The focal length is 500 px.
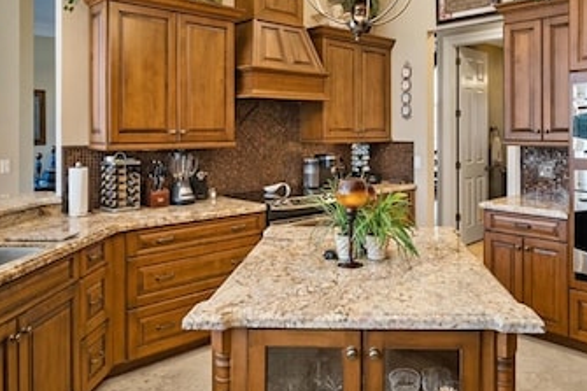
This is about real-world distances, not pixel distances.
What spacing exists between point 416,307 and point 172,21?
9.08 ft

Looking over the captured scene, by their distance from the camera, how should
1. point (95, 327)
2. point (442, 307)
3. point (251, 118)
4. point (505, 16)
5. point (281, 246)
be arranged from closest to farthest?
point (442, 307) → point (281, 246) → point (95, 327) → point (505, 16) → point (251, 118)

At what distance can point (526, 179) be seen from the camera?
13.4 ft

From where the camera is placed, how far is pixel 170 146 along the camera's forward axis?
3668mm

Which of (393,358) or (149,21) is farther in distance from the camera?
(149,21)

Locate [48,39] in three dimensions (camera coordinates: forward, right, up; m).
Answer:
(9.74, -4.60, 2.99)

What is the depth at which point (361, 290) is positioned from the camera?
1.80 metres

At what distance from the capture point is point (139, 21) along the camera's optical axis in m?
3.39

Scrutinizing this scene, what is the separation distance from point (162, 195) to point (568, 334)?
9.76 feet

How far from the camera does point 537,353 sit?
11.3ft

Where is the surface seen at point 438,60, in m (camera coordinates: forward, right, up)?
(4.81, 1.47, 1.35)

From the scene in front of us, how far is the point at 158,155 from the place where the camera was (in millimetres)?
3971

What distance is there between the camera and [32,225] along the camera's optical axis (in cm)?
321

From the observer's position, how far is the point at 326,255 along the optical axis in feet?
7.26

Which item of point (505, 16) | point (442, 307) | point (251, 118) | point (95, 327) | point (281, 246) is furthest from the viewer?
point (251, 118)

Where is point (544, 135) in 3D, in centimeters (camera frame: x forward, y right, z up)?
(359, 189, 45)

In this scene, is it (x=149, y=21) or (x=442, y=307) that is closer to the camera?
(x=442, y=307)

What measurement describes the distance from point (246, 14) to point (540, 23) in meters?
2.29

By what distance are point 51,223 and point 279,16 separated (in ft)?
7.58

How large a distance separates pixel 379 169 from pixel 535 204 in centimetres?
190

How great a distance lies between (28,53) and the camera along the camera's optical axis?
5073 mm

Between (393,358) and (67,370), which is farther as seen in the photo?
(67,370)

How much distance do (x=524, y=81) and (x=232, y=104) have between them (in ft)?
7.47
